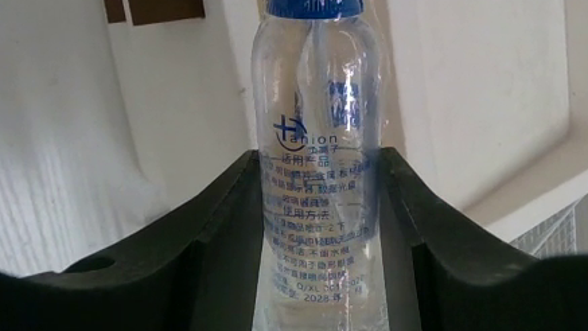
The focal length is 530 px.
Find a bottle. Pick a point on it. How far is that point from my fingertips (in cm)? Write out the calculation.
Where the fingertips would meet: pixel (322, 160), depth: about 14.9 cm
Bottle: pixel (316, 61), depth: about 11.9 cm
Forward = object depth - fingertip depth = 11.9 - 14.9 = -3.0 cm
Right of the fingertips: about 0.0 cm
Down from the fingertips: about -2.6 cm
Distance = sqrt(forward^2 + right^2 + down^2) = sqrt((-3.0)^2 + 0.0^2 + (-2.6)^2) = 4.0 cm
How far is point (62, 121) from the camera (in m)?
0.35
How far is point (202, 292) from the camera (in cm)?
7.9
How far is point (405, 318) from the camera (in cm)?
8.7
